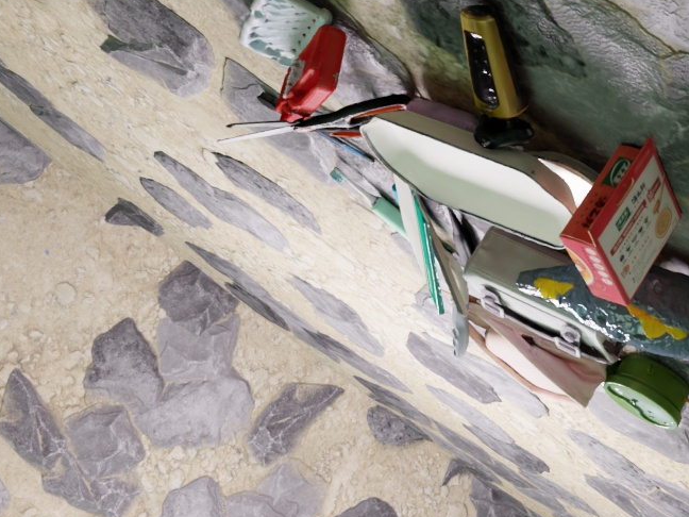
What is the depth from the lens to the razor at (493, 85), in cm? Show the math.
Edge pixels: (463, 8), (509, 147)
True size across the line of sight: about 13.4 cm
Size in pixels = sqrt((509 - 463)^2 + (147 - 8)^2) = 146 px
Focal length: about 980 px
Distance = focal length * true size / size in pixels = 980 * 13.4 / 146 = 89.9 cm
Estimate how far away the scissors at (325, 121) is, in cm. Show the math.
Edge pixels: (219, 140), (407, 104)
True size across the line of sight: about 21.8 cm
Size in pixels = sqrt((407 - 219)^2 + (140 - 104)^2) = 191 px
Distance = focal length * true size / size in pixels = 980 * 21.8 / 191 = 111.9 cm
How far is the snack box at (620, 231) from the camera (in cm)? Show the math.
Edge pixels: (660, 158), (583, 280)
True size across the line of sight: about 13.4 cm
Size in pixels = sqrt((660 - 583)^2 + (280 - 158)^2) = 144 px
Distance = focal length * true size / size in pixels = 980 * 13.4 / 144 = 91.2 cm
